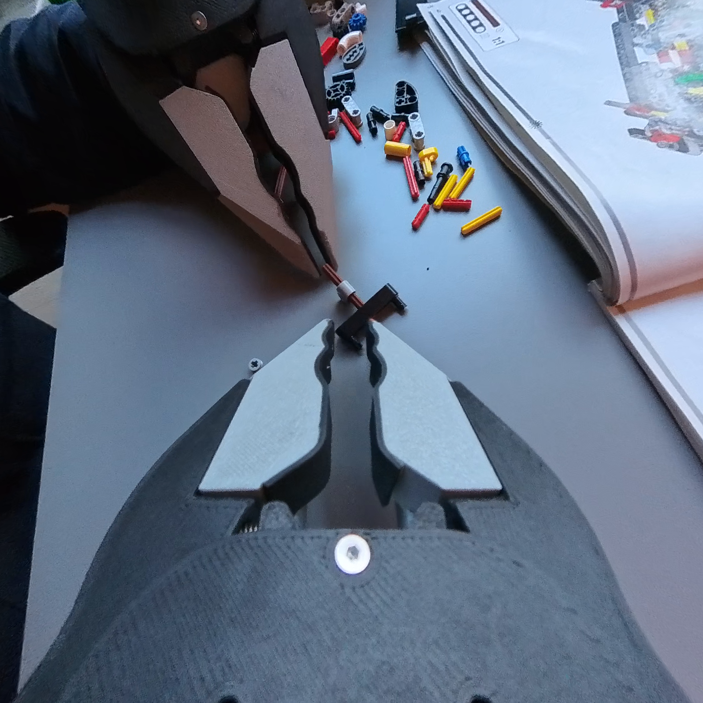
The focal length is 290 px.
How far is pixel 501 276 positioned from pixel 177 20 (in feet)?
0.59

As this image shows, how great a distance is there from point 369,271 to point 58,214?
0.34 meters

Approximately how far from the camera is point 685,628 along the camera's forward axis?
0.10 m

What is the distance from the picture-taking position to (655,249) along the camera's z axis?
0.389 feet

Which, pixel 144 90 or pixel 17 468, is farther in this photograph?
pixel 17 468

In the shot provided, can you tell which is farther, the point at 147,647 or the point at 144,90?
the point at 144,90

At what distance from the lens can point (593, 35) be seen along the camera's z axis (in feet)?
0.55

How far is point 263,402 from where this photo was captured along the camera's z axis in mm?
86

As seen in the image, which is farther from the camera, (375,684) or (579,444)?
(579,444)

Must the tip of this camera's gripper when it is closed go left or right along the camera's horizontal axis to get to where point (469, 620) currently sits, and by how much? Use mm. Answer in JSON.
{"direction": "right", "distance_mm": 17}

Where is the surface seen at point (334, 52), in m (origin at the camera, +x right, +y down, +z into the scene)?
(-0.014, -0.240, 0.237)

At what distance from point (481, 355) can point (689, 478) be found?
8.6 centimetres

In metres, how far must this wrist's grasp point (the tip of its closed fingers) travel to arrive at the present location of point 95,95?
0.24

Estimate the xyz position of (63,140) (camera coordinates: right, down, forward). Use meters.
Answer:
(-0.210, -0.154, 0.215)

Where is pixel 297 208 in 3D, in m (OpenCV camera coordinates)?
(-0.037, -0.097, 0.201)

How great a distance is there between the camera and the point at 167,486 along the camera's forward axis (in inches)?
2.52

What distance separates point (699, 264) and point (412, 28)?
23.7 cm

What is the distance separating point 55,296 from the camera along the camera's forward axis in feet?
0.98

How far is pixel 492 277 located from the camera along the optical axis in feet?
0.51

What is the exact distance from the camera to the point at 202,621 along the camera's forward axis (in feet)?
0.14

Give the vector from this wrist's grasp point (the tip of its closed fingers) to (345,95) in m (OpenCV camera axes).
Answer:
(-0.004, -0.170, 0.059)

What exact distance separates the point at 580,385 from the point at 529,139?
0.12m

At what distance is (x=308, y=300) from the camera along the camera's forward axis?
17.7 cm

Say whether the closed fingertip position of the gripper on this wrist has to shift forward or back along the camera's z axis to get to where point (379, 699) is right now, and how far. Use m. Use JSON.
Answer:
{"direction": "back", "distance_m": 0.116}

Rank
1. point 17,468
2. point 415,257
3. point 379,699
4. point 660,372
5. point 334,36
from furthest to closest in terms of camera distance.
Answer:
point 334,36 > point 17,468 > point 415,257 > point 660,372 > point 379,699

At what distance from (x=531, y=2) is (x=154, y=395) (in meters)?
0.35

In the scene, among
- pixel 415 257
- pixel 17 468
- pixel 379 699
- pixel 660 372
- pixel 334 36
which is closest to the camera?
pixel 379 699
